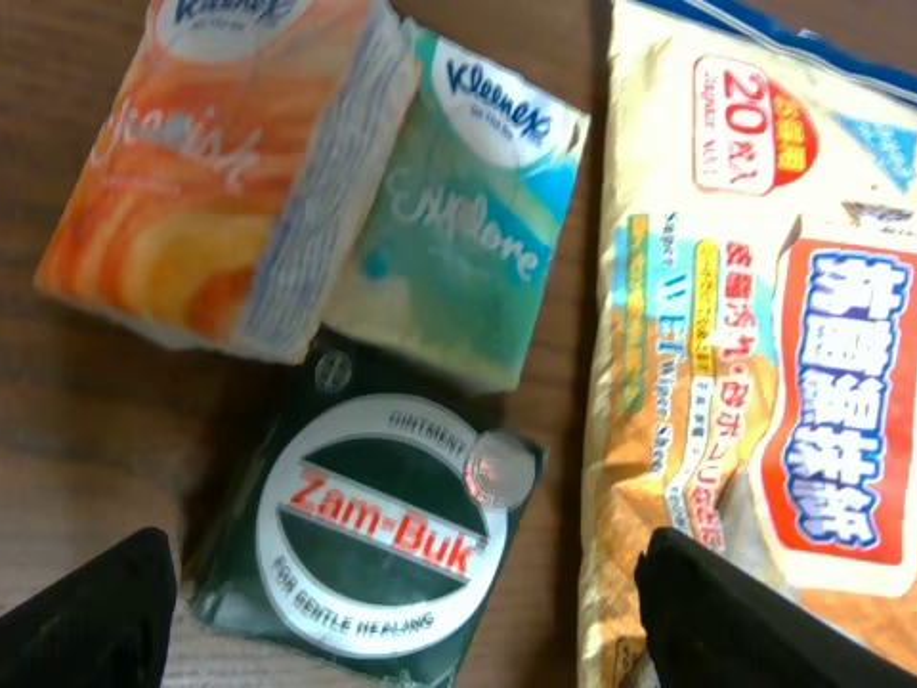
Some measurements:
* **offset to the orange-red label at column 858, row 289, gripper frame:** 121 millimetres to the right, 14 millimetres up and 82 millimetres forward
